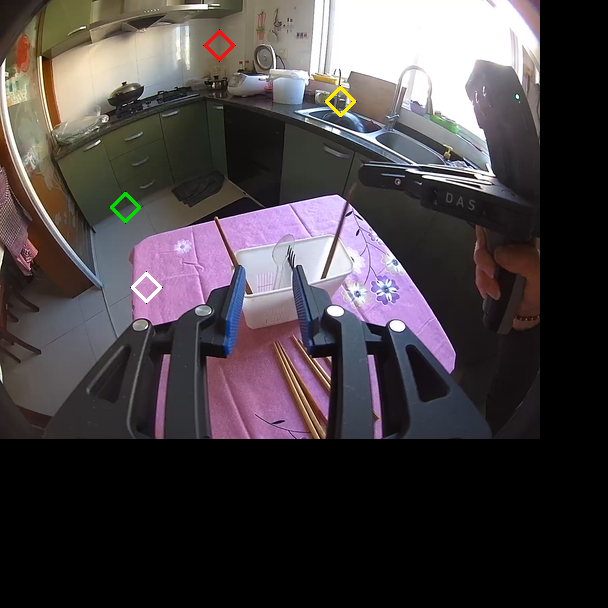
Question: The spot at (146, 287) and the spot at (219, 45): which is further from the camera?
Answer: spot at (219, 45)

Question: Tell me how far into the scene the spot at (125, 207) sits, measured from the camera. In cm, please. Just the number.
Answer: 147.7

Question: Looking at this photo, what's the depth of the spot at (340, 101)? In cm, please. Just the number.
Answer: 107.2

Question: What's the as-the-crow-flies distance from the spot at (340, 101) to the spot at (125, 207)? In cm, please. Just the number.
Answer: 182.4

